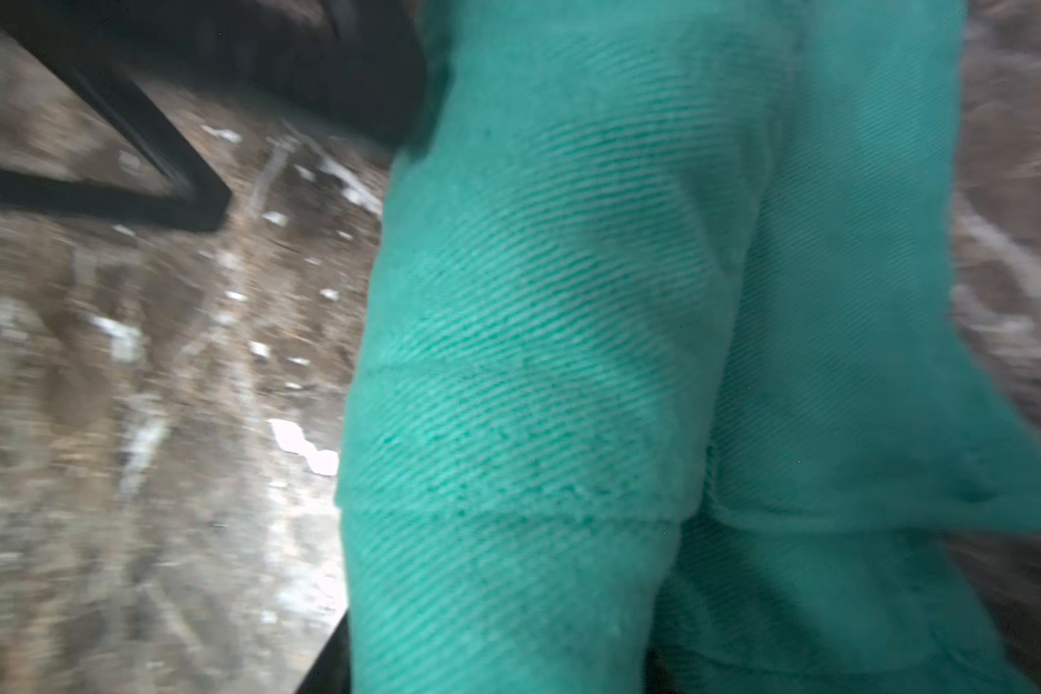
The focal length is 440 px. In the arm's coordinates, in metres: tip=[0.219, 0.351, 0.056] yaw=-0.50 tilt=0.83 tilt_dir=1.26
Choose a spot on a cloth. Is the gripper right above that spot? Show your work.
Cloth: at (721, 126)
Where the gripper would land: (512, 562)
Error right in the picture ~ 0.049 m
Error up in the picture ~ 0.075 m
Picture right, in the arm's axes = (cos(yaw), sin(yaw)) = (cos(-0.50), sin(-0.50)) = (0.878, -0.479)
Picture up, in the arm's axes = (-sin(yaw), cos(yaw)) = (0.479, 0.878)
Move = error right * picture right + error up * picture up = 0.049 * (0.878, -0.479) + 0.075 * (0.479, 0.878) = (0.079, 0.042) m
New position = tip + move = (0.219, 0.351) + (0.079, 0.042) = (0.298, 0.393) m
Distance to move = sqrt(0.079**2 + 0.042**2) = 0.089 m
Lined up (within 0.02 m)? 0.089 >= 0.02, so no
